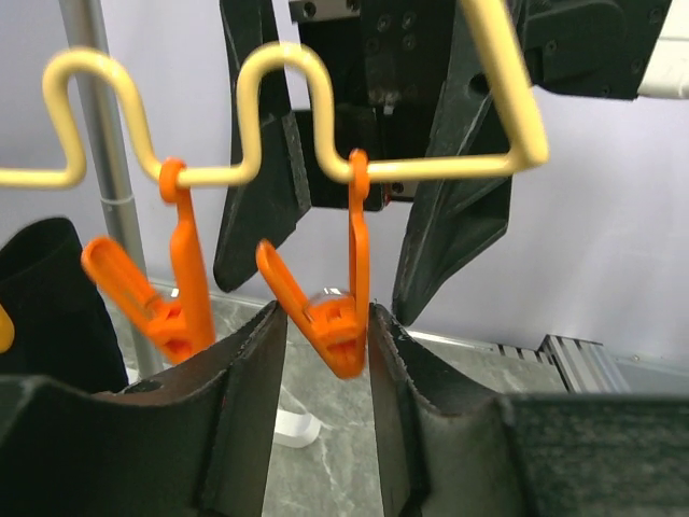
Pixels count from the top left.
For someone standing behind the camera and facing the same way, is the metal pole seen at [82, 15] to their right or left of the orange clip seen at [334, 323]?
left

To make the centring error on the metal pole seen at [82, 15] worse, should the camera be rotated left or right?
right

